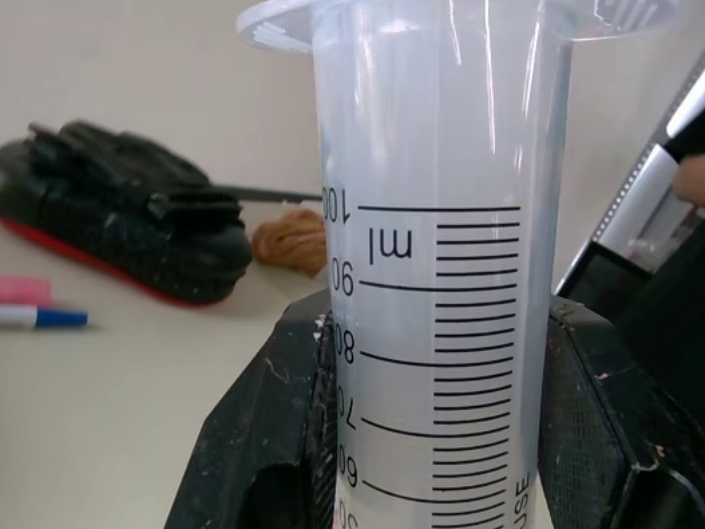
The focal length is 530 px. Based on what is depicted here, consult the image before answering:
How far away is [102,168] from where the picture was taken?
0.43 m

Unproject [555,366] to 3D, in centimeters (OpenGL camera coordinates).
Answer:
(3.0, -1.5, -7.7)

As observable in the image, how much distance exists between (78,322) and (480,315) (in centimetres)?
34.6

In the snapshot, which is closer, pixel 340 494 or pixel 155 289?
pixel 340 494

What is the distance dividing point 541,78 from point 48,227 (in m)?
0.44

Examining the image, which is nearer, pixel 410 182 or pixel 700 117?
pixel 410 182

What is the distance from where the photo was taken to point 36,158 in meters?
0.44

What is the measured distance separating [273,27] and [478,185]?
4.2 centimetres

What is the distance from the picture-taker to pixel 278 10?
7.8cm

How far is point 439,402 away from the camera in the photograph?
0.246 feet

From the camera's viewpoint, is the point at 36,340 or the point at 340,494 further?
the point at 36,340

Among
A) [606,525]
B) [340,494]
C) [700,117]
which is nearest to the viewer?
[606,525]

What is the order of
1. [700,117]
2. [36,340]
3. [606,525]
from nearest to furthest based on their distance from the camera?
[606,525] < [36,340] < [700,117]

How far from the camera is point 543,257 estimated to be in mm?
74

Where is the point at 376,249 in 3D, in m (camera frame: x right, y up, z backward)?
(0.003, 0.002, -0.074)

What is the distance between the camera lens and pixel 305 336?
0.260 ft

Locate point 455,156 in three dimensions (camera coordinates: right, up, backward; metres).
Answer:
(0.013, 0.014, -0.069)

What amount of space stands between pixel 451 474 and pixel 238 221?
1.473ft

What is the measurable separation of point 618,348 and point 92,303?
0.38 metres

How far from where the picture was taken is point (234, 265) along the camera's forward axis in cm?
44.7

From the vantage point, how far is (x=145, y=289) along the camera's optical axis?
42.5 centimetres

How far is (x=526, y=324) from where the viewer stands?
2.93 inches

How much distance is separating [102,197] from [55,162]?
0.06m
